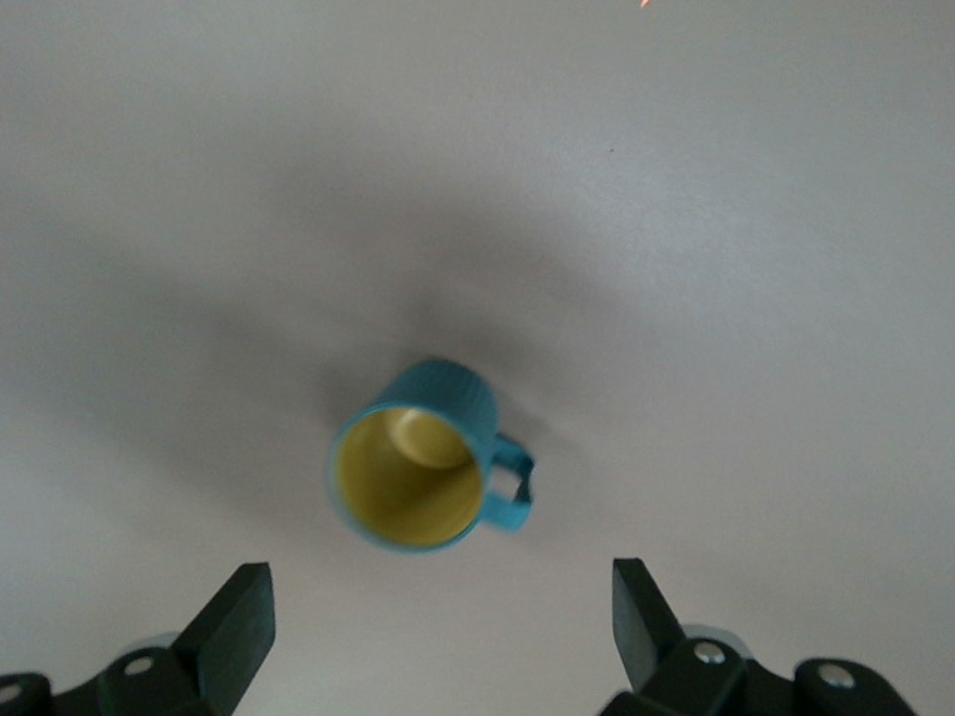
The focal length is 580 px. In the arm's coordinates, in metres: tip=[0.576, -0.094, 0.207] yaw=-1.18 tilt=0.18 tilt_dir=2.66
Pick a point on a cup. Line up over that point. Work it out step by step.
Cup: pixel (412, 461)
Going straight down, the gripper lands at: (507, 376)
Error right in the picture ≈ -0.062 m
Error up in the picture ≈ -0.057 m
Picture right, in the arm's axes = (cos(yaw), sin(yaw)) = (cos(-1.18), sin(-1.18)) = (0.381, -0.925)
Picture up, in the arm's axes = (-sin(yaw), cos(yaw)) = (0.925, 0.381)
Move = error right * picture right + error up * picture up = -0.062 * (0.381, -0.925) + (-0.057) * (0.925, 0.381) = (-0.076, 0.036) m
Goal = tip + move = (0.576, -0.094) + (-0.076, 0.036) = (0.500, -0.058) m
Distance to move = sqrt((-0.076)^2 + 0.036^2) = 0.084 m
Already lined up (within 0.02 m)? 0.084 >= 0.02, so no
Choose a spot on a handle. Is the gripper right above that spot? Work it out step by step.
Handle: pixel (505, 513)
Going straight down, the gripper lands at: (507, 376)
Error right in the picture ≈ 0.006 m
Error up in the picture ≈ -0.054 m
Picture right, in the arm's axes = (cos(yaw), sin(yaw)) = (cos(-1.18), sin(-1.18)) = (0.381, -0.925)
Picture up, in the arm's axes = (-sin(yaw), cos(yaw)) = (0.925, 0.381)
Move = error right * picture right + error up * picture up = 0.006 * (0.381, -0.925) + (-0.054) * (0.925, 0.381) = (-0.048, -0.026) m
Goal = tip + move = (0.576, -0.094) + (-0.048, -0.026) = (0.528, -0.120) m
Distance to move = sqrt((-0.048)^2 + (-0.026)^2) = 0.055 m
Lined up (within 0.02 m)? 0.055 >= 0.02, so no
